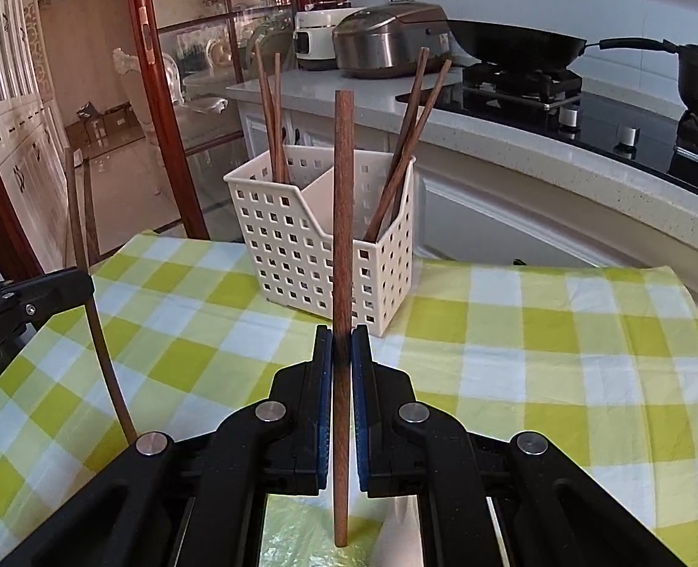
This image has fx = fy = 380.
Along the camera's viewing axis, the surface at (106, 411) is 0.292m out.
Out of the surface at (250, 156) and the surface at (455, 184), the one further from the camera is the surface at (250, 156).
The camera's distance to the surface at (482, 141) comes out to 0.496m.
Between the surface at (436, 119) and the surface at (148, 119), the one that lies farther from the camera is the surface at (148, 119).
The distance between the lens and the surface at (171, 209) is 2.306m.
